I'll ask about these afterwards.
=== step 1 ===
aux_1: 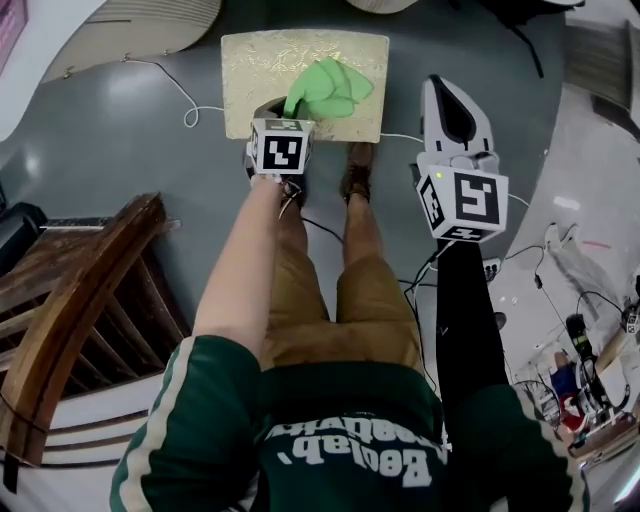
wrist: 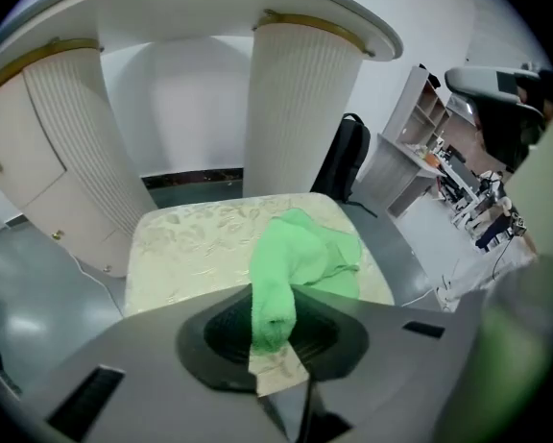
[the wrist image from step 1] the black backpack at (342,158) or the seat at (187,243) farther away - the black backpack
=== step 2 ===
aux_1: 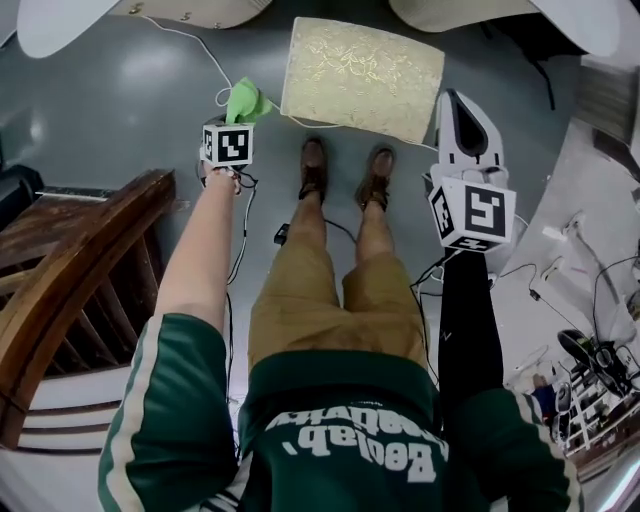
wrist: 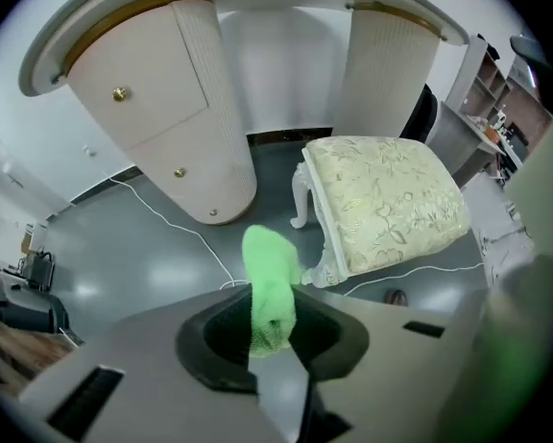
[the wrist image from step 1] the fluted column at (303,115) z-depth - 28.5cm
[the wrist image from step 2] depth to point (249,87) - 54.6cm
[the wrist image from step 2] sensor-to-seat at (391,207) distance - 17.9cm
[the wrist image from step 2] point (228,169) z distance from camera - 41.6cm
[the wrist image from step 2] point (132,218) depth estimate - 75.5cm
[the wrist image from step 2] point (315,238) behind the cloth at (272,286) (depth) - 54.6cm
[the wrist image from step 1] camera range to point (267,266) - 11.2cm
